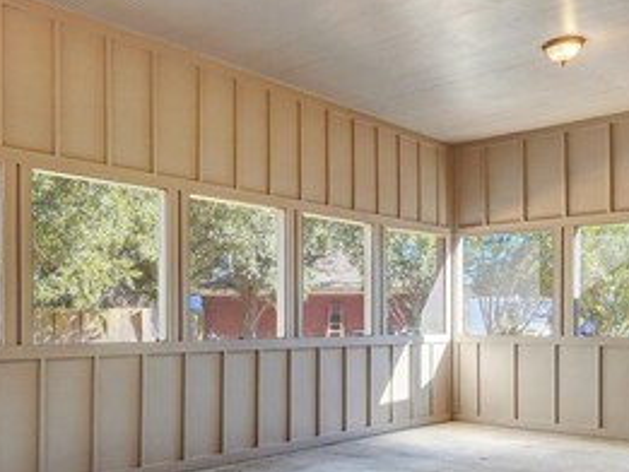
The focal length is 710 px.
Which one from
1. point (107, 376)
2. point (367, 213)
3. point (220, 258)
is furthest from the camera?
point (367, 213)

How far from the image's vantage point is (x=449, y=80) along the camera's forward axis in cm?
773

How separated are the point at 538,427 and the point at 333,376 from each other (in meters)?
3.04

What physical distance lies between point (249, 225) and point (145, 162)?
150cm

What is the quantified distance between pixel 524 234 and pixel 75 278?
628cm

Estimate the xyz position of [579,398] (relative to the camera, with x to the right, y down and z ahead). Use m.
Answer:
(3.11, 2.01, 9.18)

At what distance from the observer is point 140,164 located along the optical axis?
20.1 ft

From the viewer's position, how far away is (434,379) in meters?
9.83

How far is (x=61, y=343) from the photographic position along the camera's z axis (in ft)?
17.4

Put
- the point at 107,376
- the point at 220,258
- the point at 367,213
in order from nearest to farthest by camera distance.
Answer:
the point at 107,376
the point at 220,258
the point at 367,213

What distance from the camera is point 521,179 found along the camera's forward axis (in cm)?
991

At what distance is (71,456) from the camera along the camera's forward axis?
5.26 m

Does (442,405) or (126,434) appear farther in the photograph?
(442,405)

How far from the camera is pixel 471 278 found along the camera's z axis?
10.3 meters

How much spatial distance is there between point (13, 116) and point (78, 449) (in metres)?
2.64

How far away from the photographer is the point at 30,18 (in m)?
5.38

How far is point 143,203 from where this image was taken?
620 cm

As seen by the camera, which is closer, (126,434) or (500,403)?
(126,434)

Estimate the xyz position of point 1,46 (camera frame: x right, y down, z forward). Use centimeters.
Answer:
(-234, -141, 515)

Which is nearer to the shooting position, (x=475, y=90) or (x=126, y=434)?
(x=126, y=434)

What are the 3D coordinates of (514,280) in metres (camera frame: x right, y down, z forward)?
(2.51, 0.63, 9.90)

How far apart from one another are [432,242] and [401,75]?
3168 millimetres

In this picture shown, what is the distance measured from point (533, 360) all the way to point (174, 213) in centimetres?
540
